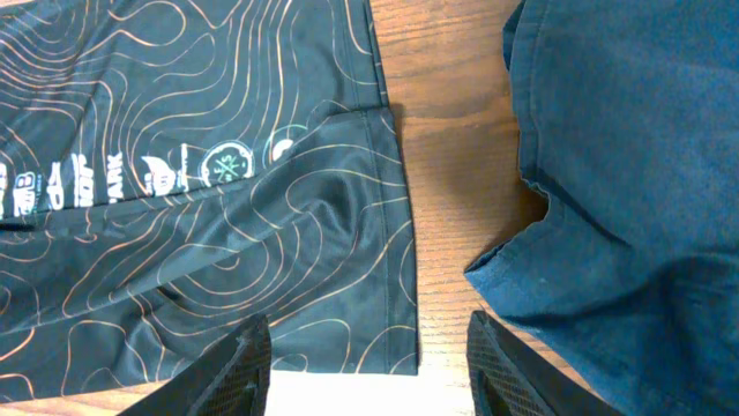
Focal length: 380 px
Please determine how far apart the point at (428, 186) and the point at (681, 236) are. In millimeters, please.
About 142 mm, straight-line.
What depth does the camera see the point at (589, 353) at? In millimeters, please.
199 mm.
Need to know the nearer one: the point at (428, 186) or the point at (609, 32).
It's the point at (609, 32).
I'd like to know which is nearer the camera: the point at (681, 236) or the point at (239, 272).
The point at (681, 236) is nearer.
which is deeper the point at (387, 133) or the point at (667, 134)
That would be the point at (387, 133).
